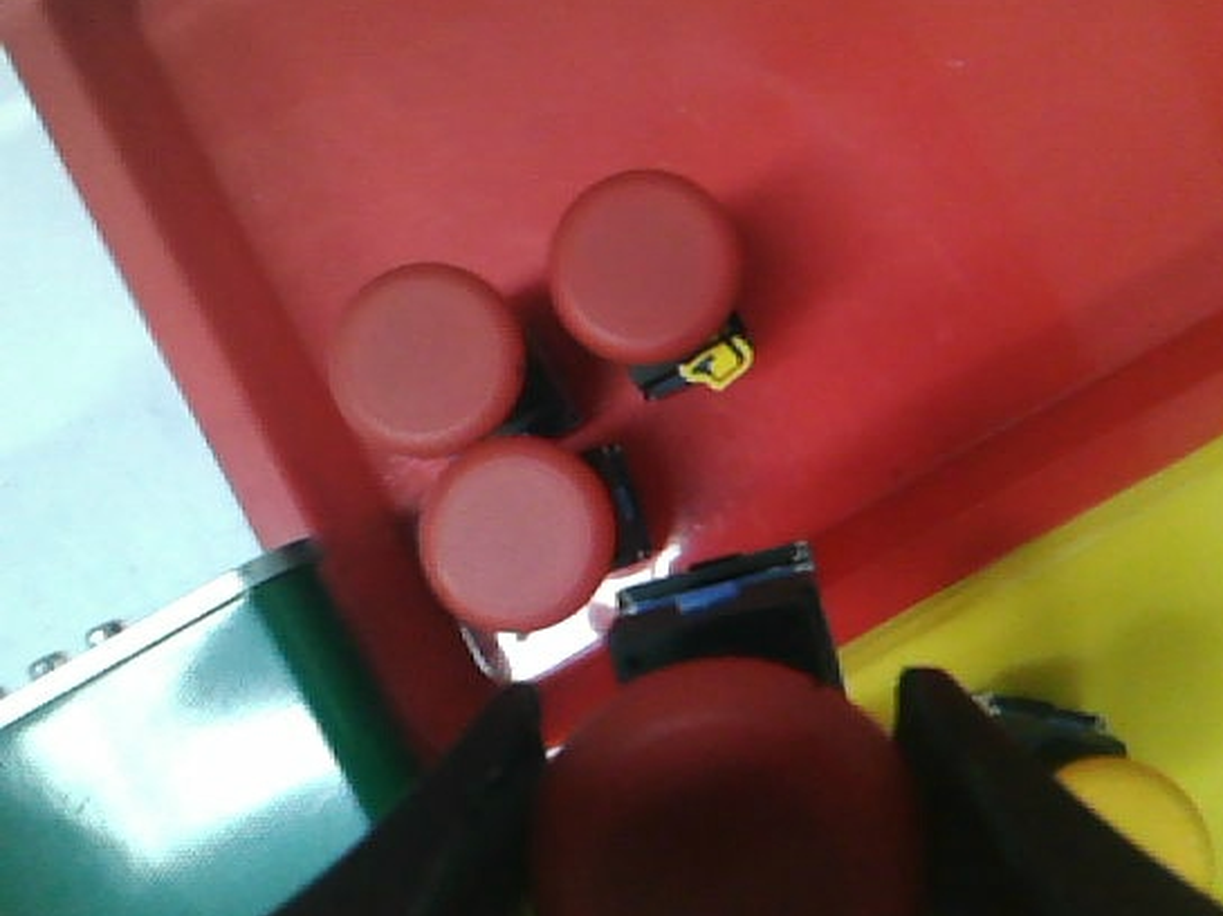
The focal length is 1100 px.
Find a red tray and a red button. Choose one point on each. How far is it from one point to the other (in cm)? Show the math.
Red tray: pixel (1010, 200), depth ~ 29.1 cm
Red button: pixel (732, 836), depth ~ 9.3 cm
Offset across the image ~ 12.6 cm
Depth offset = 29.1 - 9.3 = 19.8 cm
Distance = sqrt(offset across the image**2 + depth offset**2) = sqrt(12.6**2 + 19.8**2) = 23.5 cm
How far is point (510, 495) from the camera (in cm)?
21.4
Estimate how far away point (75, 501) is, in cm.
29.7
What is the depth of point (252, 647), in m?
0.223
